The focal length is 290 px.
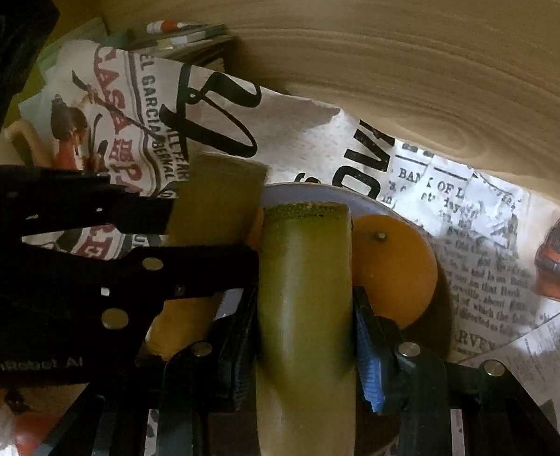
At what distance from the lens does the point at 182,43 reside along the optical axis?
0.219 m

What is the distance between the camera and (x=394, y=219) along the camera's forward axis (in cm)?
14.8

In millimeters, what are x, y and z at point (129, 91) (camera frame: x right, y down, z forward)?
(-130, -113, 200)

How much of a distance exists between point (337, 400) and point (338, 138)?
0.195m

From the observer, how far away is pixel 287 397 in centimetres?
8.4

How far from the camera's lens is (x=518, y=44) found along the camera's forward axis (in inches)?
4.48

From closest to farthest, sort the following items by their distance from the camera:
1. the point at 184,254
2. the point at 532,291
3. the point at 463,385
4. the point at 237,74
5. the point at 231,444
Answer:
the point at 463,385 < the point at 184,254 < the point at 231,444 < the point at 532,291 < the point at 237,74

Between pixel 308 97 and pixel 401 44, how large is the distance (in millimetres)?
106

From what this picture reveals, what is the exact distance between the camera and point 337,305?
0.094 m

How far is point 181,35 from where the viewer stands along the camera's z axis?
223 millimetres

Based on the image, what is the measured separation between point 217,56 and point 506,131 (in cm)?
27.3

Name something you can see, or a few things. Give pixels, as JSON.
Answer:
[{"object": "plate", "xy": [310, 195]}]

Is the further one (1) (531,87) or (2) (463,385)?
(1) (531,87)

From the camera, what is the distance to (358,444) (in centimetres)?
10.8

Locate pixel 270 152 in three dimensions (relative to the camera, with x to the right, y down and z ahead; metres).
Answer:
(-0.009, -0.065, 0.242)

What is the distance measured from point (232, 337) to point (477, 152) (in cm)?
23.0

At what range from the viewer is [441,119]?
196 mm

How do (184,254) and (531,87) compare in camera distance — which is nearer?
(184,254)
